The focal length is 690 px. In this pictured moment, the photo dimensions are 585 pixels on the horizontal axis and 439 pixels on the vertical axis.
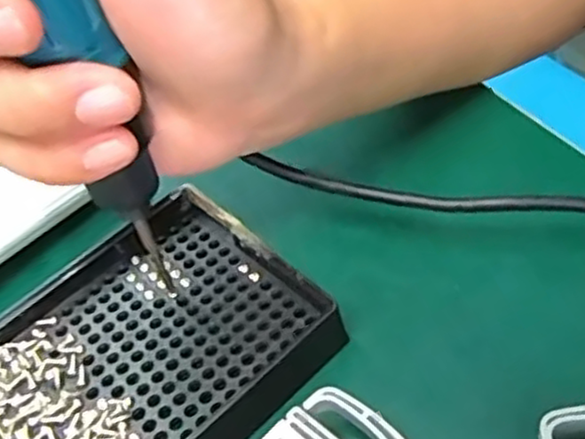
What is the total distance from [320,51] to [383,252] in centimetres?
8.6

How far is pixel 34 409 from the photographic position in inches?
9.31

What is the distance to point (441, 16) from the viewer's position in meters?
0.27

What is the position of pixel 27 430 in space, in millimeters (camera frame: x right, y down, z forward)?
(-84, 68, 232)

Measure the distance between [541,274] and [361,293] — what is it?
0.07m

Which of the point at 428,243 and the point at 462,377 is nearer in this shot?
the point at 462,377

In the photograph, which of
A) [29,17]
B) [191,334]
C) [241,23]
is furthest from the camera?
[191,334]

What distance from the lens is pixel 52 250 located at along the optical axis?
0.30 m

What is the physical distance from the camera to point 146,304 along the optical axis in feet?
0.85

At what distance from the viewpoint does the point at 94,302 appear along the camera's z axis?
26.3cm

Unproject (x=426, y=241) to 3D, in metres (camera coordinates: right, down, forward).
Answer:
(0.053, 0.009, 0.267)

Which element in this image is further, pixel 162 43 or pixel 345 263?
pixel 345 263

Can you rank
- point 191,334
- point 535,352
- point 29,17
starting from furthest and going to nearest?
point 191,334
point 535,352
point 29,17

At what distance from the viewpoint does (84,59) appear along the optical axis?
0.18m

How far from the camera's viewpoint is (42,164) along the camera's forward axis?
0.619 feet

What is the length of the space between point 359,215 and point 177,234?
2.83 inches

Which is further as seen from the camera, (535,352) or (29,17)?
(535,352)

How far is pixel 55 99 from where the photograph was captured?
6.86 inches

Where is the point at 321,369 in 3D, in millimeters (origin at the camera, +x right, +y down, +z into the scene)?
(11, 53, 243)

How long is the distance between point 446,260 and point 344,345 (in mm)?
51

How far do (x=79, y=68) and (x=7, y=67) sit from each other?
1.6 cm

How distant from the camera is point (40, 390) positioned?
0.24 m

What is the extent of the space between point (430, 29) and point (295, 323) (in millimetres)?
121
